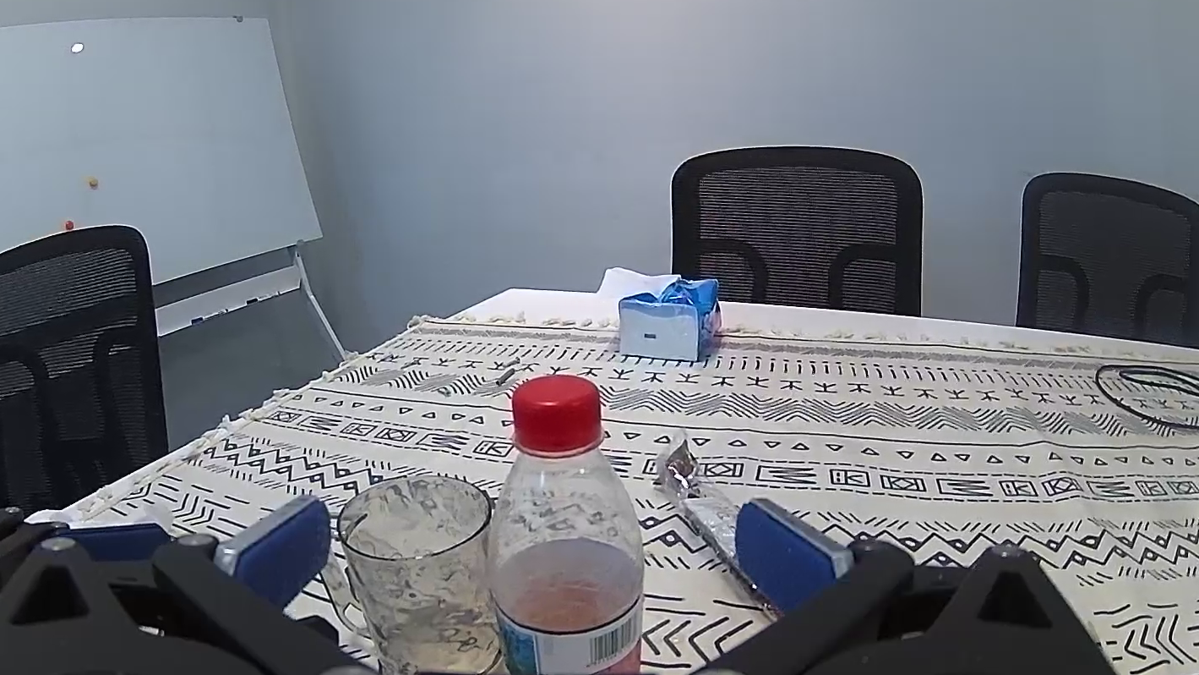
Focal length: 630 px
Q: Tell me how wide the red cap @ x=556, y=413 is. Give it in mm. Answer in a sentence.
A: The true width of the red cap @ x=556, y=413 is 30mm.
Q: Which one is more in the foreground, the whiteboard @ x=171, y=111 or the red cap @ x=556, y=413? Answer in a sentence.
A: Between the whiteboard @ x=171, y=111 and the red cap @ x=556, y=413, the lens is nearest to the red cap.
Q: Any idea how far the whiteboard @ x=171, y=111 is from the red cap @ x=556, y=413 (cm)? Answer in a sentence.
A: Going straight from the whiteboard @ x=171, y=111 to the red cap @ x=556, y=413 covers 200.6cm.
